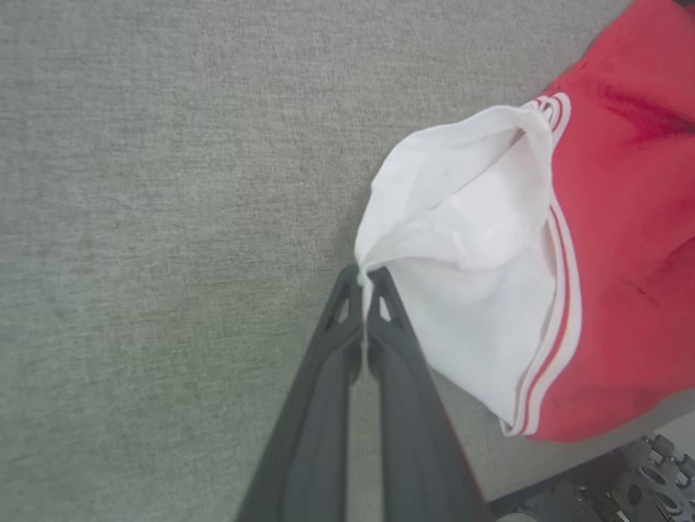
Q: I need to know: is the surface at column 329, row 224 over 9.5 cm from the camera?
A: yes
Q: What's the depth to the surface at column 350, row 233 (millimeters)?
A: 147 mm
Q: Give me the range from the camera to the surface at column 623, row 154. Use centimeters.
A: 18.0 cm
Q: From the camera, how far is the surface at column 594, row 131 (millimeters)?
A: 176 mm
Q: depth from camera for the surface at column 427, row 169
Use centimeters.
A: 14.5 cm
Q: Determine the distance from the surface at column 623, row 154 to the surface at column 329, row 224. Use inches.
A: 6.7 in
